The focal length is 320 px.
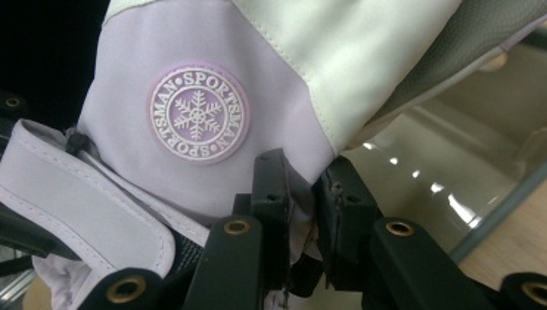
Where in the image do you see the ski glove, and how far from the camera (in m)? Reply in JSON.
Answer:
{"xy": [199, 120], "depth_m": 0.095}

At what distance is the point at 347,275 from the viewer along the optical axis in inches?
3.15

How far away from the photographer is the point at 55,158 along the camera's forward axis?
0.115 meters

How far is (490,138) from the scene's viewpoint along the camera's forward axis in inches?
8.95

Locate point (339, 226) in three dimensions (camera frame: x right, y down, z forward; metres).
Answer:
(0.016, 0.018, 0.078)

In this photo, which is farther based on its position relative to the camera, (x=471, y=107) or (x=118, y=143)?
(x=471, y=107)

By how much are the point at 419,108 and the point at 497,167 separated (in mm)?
71

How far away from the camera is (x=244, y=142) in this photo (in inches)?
3.87

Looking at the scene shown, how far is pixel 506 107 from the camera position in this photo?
203 millimetres

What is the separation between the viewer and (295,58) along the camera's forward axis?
0.091m

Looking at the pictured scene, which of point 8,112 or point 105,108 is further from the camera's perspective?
point 8,112

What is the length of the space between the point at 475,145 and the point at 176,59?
225 millimetres

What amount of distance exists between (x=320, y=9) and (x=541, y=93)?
0.523ft

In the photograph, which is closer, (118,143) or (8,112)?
(118,143)

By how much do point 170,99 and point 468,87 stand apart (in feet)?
0.688

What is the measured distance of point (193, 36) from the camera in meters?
0.088

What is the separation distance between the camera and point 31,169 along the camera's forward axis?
0.114 metres

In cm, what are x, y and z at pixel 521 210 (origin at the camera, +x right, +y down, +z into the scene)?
(15.8, 3.5, 20.5)
